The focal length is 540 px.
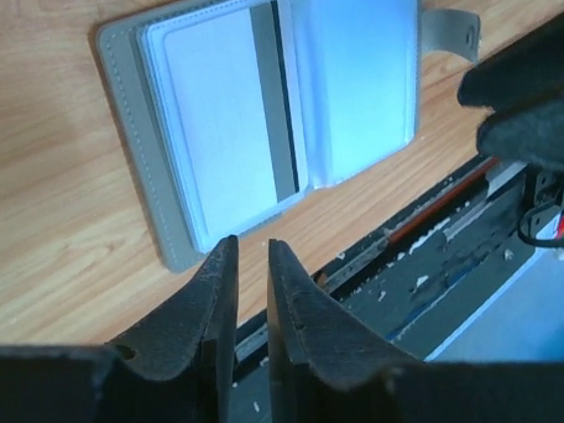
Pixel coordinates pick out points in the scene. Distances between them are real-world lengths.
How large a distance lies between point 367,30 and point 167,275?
13.4cm

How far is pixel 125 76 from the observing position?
174 mm

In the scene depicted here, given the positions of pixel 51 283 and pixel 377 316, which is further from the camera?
pixel 377 316

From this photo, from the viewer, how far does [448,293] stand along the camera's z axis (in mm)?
404

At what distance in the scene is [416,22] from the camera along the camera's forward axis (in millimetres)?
245

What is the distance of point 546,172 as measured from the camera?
42.4 centimetres

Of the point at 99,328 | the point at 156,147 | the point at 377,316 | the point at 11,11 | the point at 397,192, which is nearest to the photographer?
the point at 11,11

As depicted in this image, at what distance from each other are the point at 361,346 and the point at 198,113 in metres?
0.134

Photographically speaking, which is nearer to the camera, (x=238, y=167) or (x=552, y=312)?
(x=238, y=167)

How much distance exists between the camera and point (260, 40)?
0.646ft

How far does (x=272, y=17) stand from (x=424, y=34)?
0.110 m

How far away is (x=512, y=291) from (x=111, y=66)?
43.2 centimetres

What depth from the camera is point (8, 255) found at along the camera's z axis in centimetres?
17.7

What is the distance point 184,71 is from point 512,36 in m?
0.240

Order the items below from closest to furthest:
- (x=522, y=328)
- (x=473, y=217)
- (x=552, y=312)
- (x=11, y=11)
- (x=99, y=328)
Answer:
1. (x=11, y=11)
2. (x=99, y=328)
3. (x=473, y=217)
4. (x=522, y=328)
5. (x=552, y=312)

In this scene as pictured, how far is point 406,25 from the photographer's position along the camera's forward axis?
240mm

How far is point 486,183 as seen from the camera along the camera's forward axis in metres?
0.391

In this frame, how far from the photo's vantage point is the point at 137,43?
6.68 inches

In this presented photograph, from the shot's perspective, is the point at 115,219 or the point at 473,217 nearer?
the point at 115,219

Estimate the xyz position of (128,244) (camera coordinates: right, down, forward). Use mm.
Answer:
(-60, 13, 207)

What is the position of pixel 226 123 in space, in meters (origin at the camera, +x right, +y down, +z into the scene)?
(-0.021, -0.034, 0.203)

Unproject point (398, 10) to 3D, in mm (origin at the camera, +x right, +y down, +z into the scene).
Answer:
(51, -88, 233)

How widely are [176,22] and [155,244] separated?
0.289 feet
